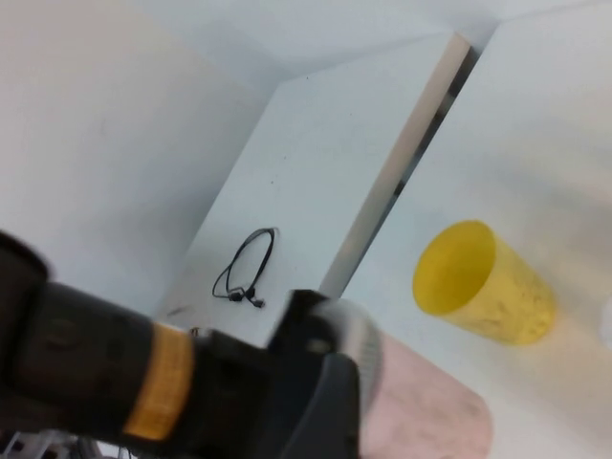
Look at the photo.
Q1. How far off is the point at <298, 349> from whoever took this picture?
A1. About 22.7 cm.

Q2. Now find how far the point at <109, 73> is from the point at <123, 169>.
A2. About 21.5 cm.

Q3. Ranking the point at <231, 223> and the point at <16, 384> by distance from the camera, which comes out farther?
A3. The point at <231, 223>.

